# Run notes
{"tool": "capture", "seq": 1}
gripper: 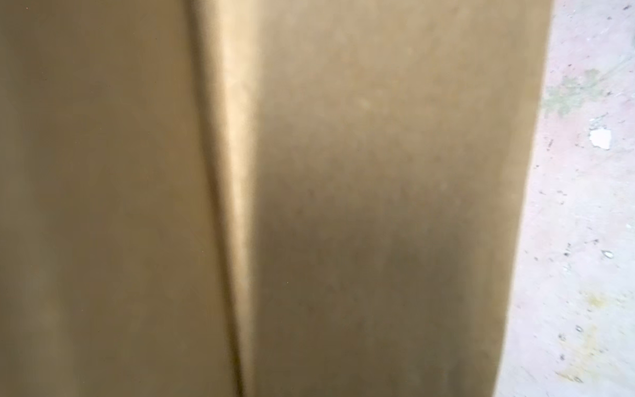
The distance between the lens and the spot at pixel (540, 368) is 19.6 cm.
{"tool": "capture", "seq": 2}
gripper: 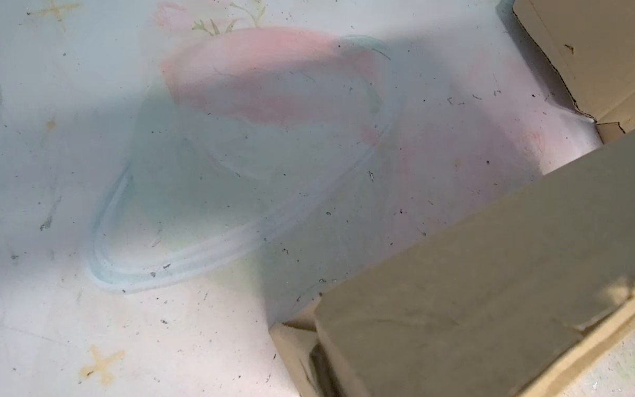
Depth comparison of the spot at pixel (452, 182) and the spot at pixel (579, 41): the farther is the spot at pixel (579, 41).
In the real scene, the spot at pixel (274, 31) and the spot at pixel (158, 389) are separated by 25.7 cm, point to point.
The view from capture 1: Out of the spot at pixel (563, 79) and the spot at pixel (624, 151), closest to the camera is the spot at pixel (624, 151).
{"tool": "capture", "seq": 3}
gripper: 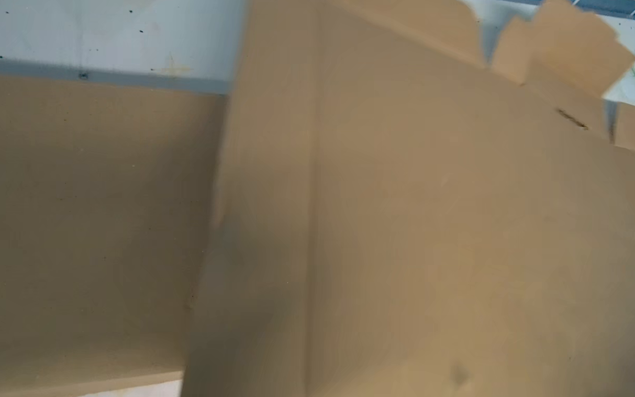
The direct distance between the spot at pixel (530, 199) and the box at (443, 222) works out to 10.1 cm.
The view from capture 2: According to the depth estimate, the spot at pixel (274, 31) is 30.3 cm from the camera.
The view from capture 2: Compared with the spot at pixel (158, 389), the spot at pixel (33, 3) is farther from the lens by 4.8 cm.
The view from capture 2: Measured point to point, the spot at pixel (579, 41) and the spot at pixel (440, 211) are 26.9 cm apart.
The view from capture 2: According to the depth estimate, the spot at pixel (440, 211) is 29.3 cm from the camera.
